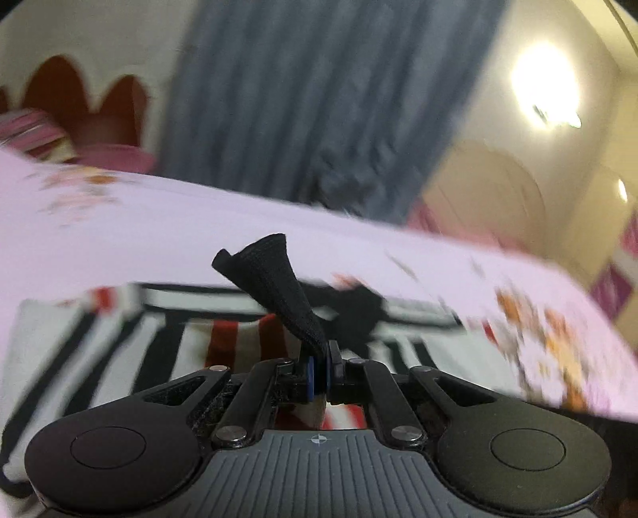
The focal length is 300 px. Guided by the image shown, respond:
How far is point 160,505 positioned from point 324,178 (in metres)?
1.545

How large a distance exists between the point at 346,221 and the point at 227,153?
1.084 m

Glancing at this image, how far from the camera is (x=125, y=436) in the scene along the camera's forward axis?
5.1 cm

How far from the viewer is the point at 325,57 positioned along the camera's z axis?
1150 mm

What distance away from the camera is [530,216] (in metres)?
1.978

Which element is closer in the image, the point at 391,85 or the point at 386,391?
the point at 386,391

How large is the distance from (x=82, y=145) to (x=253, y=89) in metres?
0.969

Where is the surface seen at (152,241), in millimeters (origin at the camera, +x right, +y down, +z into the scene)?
(-193, -39, 305)

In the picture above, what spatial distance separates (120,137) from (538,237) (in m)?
3.149

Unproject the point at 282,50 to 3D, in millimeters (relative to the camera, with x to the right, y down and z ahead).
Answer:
(-171, -1054, 1095)

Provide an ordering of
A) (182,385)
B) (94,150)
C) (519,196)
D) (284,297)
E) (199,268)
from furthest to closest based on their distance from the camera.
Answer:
(519,196) → (94,150) → (199,268) → (284,297) → (182,385)

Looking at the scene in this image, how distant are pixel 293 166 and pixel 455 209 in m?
1.114

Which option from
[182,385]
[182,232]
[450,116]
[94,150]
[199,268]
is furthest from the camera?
[450,116]

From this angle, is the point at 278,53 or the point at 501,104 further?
the point at 501,104

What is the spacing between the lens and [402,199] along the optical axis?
1532 millimetres

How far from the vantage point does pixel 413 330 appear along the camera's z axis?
13.08 inches

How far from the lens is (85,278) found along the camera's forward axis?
0.224 m

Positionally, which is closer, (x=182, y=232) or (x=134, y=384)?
(x=134, y=384)

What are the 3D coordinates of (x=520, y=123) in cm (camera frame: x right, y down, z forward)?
(141.1, -106.7, 154.0)

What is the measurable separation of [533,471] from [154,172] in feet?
5.395

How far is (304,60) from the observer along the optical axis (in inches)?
45.09

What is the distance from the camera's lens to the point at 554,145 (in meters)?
1.656

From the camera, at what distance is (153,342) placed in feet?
0.667
